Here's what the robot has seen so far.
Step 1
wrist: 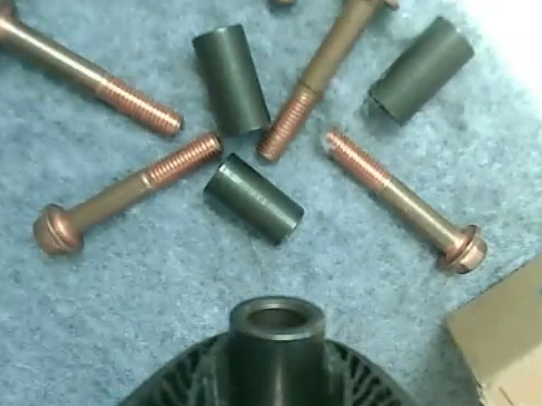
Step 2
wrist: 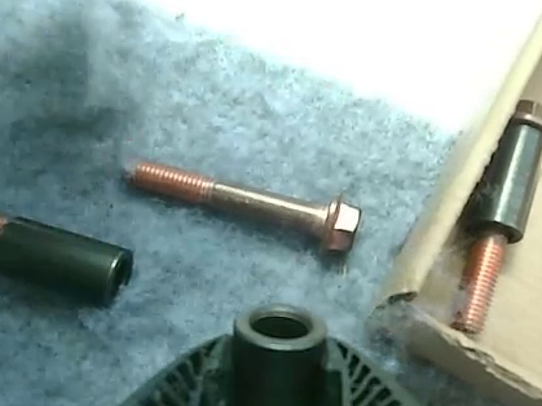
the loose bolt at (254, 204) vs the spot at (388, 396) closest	the spot at (388, 396)
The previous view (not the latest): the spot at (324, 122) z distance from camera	0.21 m
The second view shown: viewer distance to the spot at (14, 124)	0.20 m
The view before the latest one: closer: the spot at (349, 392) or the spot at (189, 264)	the spot at (349, 392)
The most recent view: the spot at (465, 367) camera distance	0.14 m
